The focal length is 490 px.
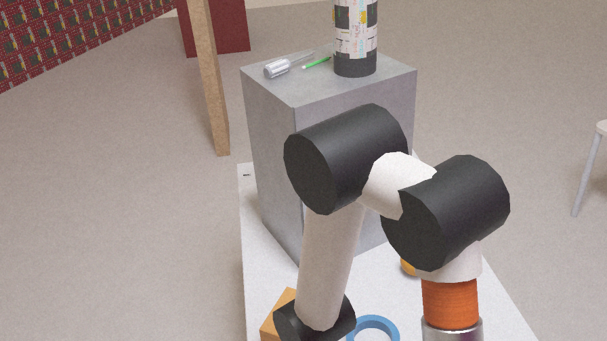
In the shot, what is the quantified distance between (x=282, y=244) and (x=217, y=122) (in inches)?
62.91

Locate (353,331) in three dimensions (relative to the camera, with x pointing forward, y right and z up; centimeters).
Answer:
(96.4, 10.0, -31.9)

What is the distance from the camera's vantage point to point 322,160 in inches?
19.49

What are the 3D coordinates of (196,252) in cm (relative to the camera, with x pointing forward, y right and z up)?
(213.9, -47.1, -36.1)

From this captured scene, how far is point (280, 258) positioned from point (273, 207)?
0.13 meters

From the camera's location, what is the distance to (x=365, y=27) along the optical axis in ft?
3.02

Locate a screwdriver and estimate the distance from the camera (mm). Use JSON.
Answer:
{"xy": [282, 65], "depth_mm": 1002}

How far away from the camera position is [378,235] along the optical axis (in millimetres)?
1176

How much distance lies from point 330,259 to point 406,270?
50.4 cm

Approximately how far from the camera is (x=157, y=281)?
201.2cm

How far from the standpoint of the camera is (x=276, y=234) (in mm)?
1220

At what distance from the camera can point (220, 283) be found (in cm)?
197.5

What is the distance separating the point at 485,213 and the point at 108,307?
69.44 inches

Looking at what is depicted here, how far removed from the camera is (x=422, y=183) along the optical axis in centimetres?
51.3

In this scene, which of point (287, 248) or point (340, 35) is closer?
point (340, 35)

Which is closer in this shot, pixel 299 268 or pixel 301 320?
pixel 299 268

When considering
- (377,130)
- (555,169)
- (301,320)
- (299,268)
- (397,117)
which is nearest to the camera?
(377,130)

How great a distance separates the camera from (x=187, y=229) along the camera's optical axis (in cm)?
227.9
